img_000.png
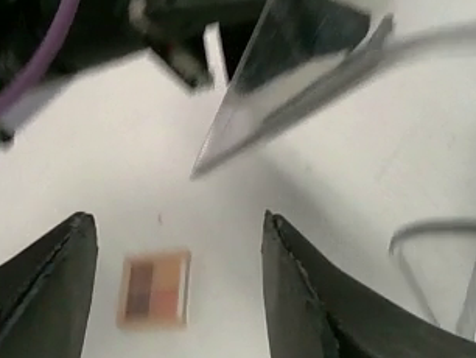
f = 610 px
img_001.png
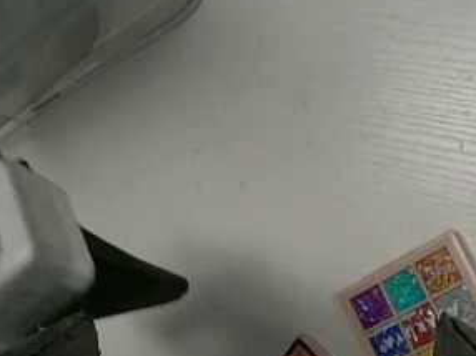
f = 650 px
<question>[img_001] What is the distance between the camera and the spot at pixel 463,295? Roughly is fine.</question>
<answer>About 29 cm.</answer>
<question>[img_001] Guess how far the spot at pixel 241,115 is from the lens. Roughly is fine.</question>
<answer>About 38 cm.</answer>
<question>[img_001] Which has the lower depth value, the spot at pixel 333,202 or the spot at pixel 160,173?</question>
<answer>The spot at pixel 333,202.</answer>
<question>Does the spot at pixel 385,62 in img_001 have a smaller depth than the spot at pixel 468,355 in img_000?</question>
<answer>No.</answer>
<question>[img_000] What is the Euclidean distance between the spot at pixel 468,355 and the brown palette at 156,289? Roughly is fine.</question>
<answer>About 51 cm.</answer>
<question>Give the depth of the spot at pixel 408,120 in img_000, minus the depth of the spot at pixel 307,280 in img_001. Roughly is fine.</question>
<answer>20 cm.</answer>
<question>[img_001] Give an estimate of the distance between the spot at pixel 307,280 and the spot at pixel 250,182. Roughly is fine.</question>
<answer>About 7 cm.</answer>
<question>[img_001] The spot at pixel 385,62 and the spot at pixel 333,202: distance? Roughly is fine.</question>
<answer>About 7 cm.</answer>
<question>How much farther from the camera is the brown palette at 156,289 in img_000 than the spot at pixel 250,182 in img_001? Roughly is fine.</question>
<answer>19 cm.</answer>
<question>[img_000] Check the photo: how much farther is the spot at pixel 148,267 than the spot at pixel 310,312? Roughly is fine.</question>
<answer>About 49 cm.</answer>
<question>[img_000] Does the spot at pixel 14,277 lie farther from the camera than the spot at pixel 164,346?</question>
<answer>No.</answer>
